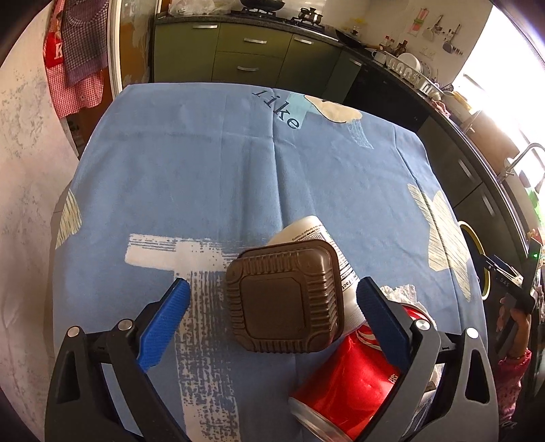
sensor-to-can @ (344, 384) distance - 0.088 metres
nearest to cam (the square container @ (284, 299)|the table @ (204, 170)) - the square container
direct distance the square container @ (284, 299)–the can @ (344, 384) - 0.066 metres
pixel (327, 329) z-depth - 0.094 metres
